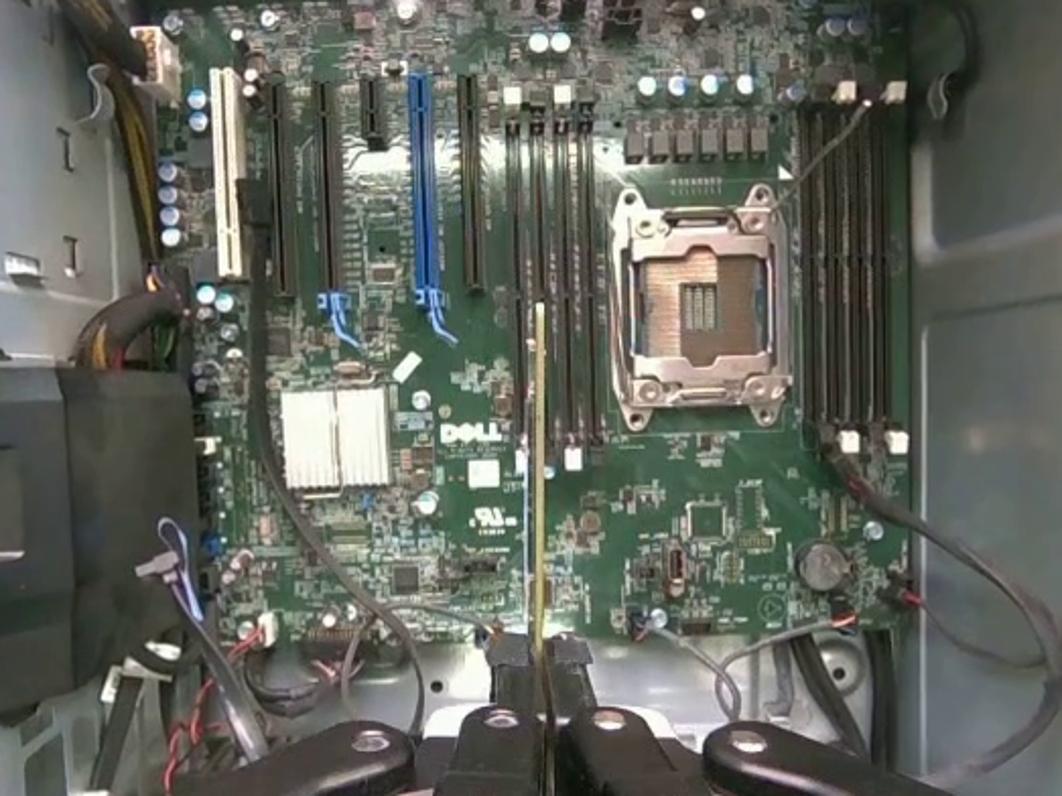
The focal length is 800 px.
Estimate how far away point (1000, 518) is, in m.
0.292
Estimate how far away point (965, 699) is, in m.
0.318
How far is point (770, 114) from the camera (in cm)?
34.1
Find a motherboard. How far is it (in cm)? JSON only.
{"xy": [608, 169], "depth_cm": 34.3}
